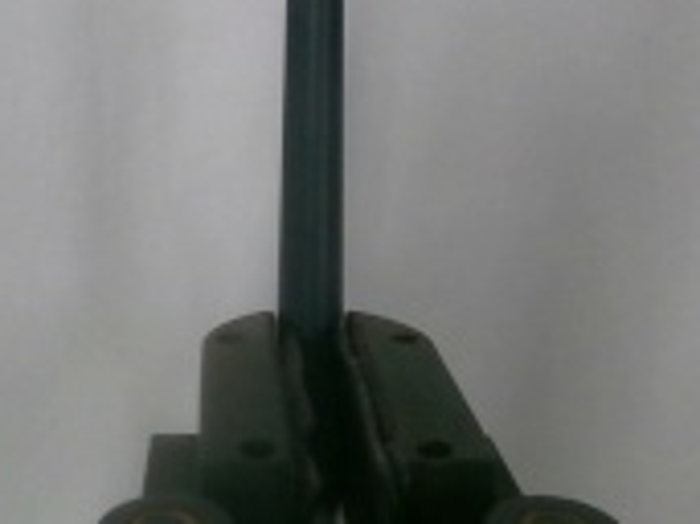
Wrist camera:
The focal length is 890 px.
As the crow flies, pixel [198, 194] to the dark brush located at [309, 104] is 5 cm.
Pixel [124, 272] sits 14 cm from the camera.
The distance between the lens and the dark brush located at [309, 104] is 9 cm.
